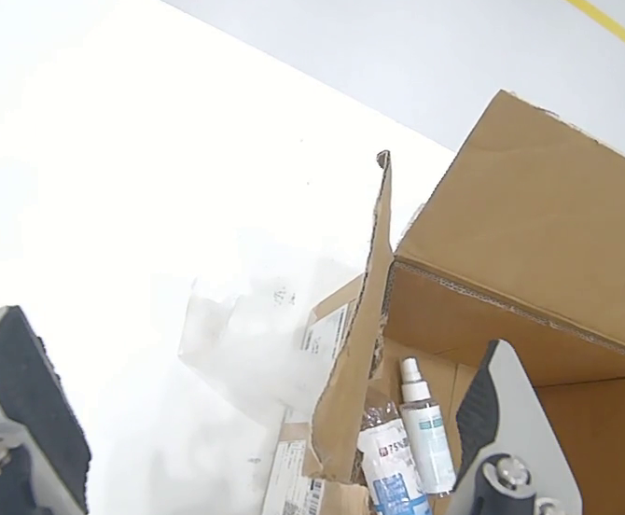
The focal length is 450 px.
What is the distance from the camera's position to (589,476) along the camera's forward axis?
17.10 inches

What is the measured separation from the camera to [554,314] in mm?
369

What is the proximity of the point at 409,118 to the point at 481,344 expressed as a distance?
1231 mm

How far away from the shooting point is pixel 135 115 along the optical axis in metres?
0.470

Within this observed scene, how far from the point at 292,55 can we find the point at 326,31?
17.4 centimetres

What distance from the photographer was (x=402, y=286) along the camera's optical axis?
0.366 metres

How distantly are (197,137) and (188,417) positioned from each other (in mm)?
294

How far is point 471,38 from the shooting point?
1799 millimetres

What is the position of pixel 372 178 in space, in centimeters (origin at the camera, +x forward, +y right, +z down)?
(56.0, 7.0, -9.2)

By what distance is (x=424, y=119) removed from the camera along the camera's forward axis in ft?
5.155

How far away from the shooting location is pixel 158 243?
433mm

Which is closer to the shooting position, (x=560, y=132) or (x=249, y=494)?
(x=560, y=132)

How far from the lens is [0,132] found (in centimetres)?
40.9

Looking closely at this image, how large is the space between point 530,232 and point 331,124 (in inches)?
11.88

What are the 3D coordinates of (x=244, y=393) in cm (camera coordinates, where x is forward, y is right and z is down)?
(41.5, -6.4, 13.0)

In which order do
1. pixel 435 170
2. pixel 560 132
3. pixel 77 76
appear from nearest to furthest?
pixel 560 132 < pixel 77 76 < pixel 435 170

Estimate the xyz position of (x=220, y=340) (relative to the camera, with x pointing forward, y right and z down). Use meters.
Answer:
(0.423, -0.089, 0.080)

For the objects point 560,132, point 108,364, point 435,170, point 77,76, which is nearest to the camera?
point 560,132

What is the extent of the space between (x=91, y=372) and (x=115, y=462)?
0.082 metres

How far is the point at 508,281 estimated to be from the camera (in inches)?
13.81

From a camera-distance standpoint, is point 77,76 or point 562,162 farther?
point 77,76

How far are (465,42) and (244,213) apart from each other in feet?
5.285

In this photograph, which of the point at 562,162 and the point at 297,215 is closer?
the point at 562,162
